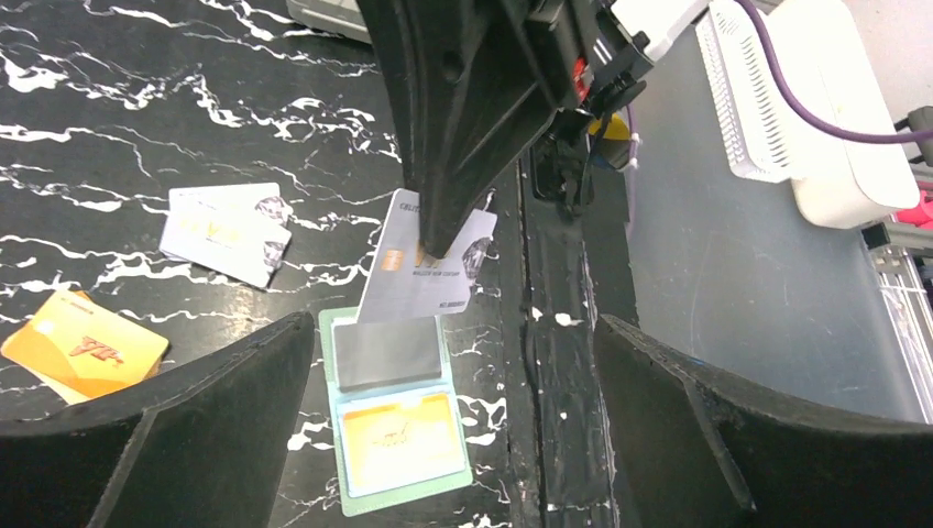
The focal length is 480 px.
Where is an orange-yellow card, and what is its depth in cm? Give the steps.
Pixel: (403, 450)
Edge pixels: (344, 456), (457, 431)
Apparent span = √((457 - 344)² + (456 - 431)²) = 116 px
Real span ≈ 9.1 cm
Distance = focal length · real span / apparent span = 480 · 9.1 / 116 = 37.7 cm
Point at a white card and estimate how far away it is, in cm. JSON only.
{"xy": [419, 285], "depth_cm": 21.1}
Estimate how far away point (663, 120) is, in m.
0.601
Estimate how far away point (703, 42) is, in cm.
67.0
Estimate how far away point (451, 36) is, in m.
0.144
